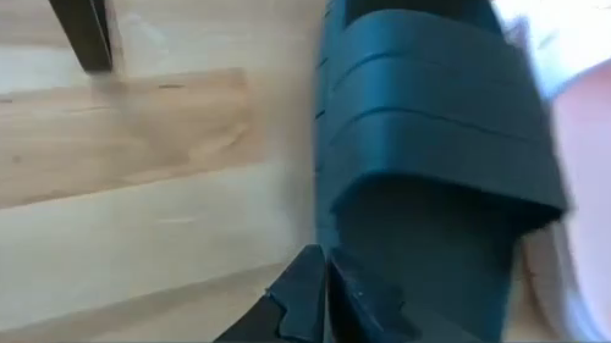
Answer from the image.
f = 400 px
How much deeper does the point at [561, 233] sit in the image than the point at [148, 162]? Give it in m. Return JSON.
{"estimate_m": 0.027}
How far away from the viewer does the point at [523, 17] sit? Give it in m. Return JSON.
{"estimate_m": 0.202}
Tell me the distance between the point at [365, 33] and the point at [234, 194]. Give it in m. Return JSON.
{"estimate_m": 0.084}
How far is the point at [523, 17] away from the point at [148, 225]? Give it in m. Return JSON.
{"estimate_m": 0.202}
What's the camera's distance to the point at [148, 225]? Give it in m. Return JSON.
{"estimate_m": 0.158}
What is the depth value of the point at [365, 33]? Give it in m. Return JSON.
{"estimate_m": 0.150}
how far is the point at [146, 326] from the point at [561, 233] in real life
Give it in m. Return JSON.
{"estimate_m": 0.190}
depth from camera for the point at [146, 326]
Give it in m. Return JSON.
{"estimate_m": 0.152}
